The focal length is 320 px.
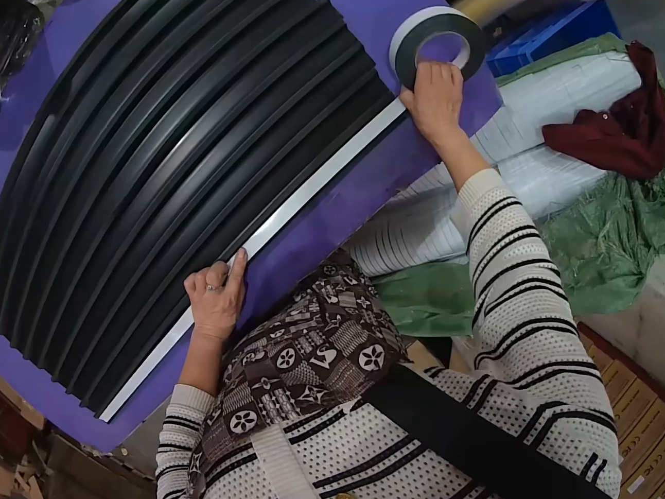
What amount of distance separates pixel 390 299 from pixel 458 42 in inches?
31.94

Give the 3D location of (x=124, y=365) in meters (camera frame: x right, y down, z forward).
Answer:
(-0.359, 0.199, 0.433)

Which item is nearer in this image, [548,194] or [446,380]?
[446,380]

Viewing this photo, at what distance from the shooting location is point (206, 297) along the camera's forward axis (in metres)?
0.398

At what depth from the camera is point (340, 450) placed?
0.187 metres

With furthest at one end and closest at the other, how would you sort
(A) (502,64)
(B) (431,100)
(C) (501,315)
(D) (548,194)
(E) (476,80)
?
(A) (502,64)
(D) (548,194)
(E) (476,80)
(B) (431,100)
(C) (501,315)

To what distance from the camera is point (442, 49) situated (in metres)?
0.358

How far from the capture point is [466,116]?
16.46 inches

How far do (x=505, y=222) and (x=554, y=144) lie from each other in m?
0.476

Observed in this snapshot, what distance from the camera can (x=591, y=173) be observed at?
0.568m

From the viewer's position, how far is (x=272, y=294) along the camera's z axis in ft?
1.590

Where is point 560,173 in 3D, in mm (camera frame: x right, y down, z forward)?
(559, -186, 616)

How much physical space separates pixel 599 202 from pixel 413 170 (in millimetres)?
529

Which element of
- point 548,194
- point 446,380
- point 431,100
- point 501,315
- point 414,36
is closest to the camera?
point 446,380

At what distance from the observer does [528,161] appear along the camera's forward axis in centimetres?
66.2

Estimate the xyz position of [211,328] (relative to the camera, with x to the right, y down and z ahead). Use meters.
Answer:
(-0.170, 0.110, 0.414)

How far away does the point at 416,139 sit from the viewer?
427mm

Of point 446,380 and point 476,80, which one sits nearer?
point 446,380

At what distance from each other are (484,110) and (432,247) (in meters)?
0.476

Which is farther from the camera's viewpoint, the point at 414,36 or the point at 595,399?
the point at 414,36

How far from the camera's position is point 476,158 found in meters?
0.358

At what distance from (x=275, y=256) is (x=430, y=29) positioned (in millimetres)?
369

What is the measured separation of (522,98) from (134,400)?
1.028m
